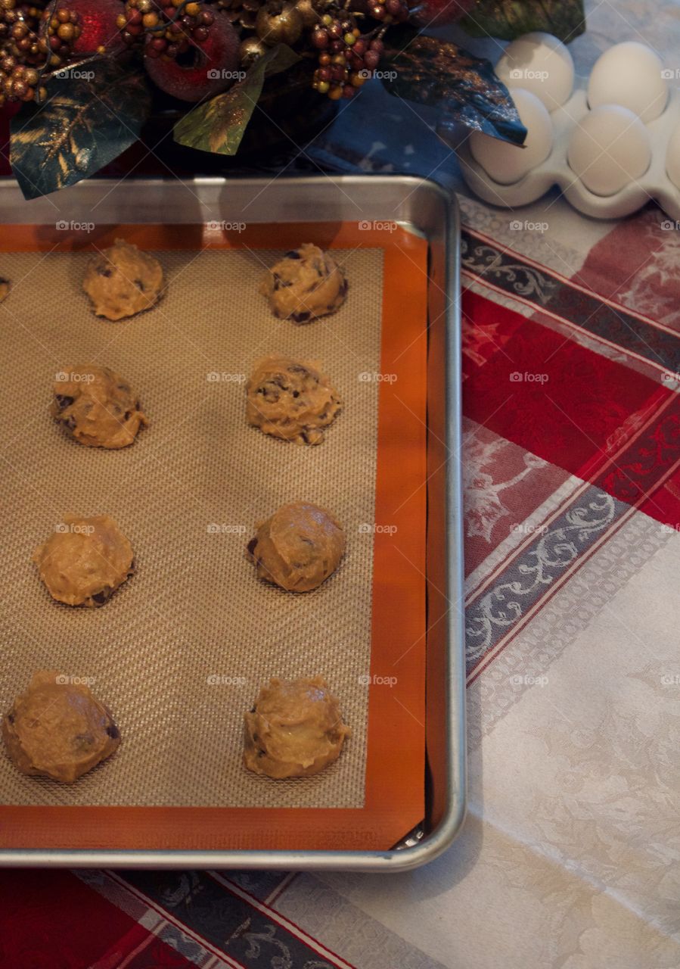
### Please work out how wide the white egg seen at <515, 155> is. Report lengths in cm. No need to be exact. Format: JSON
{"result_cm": 4}

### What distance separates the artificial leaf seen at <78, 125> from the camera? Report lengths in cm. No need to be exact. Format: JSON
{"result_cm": 75}

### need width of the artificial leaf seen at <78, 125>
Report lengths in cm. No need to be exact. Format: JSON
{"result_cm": 5}

